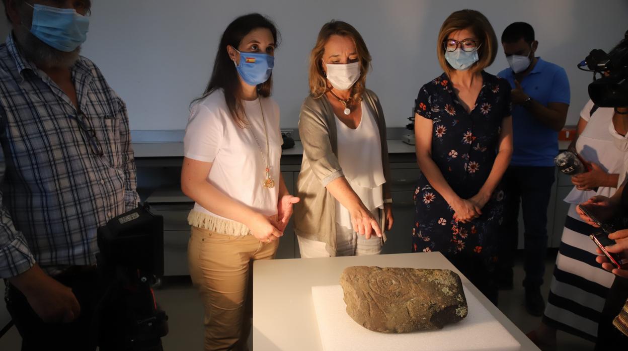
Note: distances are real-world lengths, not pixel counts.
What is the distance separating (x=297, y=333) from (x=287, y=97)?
2.21m

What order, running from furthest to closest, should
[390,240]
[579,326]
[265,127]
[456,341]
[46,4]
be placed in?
[390,240] → [579,326] → [265,127] → [46,4] → [456,341]

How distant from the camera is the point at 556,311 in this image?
74.7 inches

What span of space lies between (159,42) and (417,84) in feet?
5.89

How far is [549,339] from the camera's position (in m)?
1.97

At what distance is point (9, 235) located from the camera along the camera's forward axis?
1.04 meters

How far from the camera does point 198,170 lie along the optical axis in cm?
133

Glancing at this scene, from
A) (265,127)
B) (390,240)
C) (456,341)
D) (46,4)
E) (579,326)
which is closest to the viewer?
(456,341)

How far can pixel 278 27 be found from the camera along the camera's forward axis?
2941mm

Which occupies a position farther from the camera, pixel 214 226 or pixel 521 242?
pixel 521 242

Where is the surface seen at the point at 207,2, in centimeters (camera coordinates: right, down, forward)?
(-70, -113, 285)

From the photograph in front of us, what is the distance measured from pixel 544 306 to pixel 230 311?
6.11 feet

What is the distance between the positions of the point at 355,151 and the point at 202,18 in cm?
187

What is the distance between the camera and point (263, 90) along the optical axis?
1.55 m

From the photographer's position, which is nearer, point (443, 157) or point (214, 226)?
point (214, 226)

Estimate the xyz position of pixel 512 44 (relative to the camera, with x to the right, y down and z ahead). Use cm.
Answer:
(105, -70, 232)

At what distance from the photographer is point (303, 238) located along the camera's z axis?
1.58 meters

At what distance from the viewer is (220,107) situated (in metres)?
1.35

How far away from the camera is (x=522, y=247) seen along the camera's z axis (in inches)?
118

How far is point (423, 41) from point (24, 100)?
2.58m

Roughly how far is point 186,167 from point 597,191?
1.59 metres

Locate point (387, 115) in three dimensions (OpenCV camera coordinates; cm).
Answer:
(53, -43, 317)

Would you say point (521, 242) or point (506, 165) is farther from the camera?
point (521, 242)
